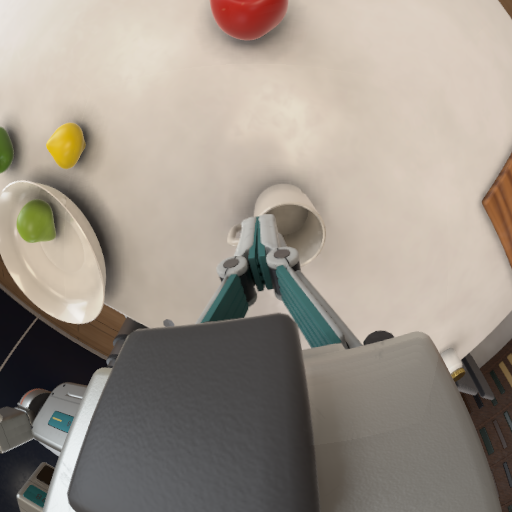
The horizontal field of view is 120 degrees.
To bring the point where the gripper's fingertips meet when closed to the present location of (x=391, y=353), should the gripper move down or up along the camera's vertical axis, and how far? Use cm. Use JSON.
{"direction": "down", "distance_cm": 3.3}

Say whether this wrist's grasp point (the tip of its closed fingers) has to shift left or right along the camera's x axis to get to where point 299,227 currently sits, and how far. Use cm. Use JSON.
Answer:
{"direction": "right", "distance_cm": 6.4}

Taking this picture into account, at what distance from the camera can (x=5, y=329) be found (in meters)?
1.486

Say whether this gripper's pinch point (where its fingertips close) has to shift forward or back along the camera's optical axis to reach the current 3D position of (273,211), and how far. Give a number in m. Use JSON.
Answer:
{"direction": "forward", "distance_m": 0.191}

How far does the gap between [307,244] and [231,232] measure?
10.5 cm

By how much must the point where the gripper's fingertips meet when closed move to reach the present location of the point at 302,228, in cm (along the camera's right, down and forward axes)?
(6.8, -3.1, 19.7)

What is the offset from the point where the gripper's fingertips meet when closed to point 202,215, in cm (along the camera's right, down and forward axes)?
(-8.8, -5.2, 20.3)

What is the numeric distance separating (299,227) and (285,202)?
11.8 cm

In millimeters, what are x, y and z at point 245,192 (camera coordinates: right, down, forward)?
(-16, -94, 356)

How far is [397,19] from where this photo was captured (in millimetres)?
197

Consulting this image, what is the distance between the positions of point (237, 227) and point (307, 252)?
10.5 centimetres

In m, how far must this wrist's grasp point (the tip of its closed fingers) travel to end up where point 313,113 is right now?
0.234

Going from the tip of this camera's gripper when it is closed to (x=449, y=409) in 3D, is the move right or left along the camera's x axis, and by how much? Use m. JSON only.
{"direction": "right", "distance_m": 0.033}

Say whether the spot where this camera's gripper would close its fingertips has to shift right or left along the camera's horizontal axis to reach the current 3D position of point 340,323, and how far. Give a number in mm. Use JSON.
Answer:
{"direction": "right", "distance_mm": 28}

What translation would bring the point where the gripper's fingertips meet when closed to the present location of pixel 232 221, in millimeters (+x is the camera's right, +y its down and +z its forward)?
(-41, -42, 207)

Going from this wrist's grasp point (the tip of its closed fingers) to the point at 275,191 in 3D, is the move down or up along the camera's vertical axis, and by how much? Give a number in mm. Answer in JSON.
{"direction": "up", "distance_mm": 73}

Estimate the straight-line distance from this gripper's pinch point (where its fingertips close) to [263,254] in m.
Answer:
0.044

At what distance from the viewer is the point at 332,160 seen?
326 millimetres

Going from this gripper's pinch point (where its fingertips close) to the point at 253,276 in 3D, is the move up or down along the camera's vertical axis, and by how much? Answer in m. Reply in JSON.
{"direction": "down", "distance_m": 0.024}

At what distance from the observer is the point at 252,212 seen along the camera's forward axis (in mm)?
372
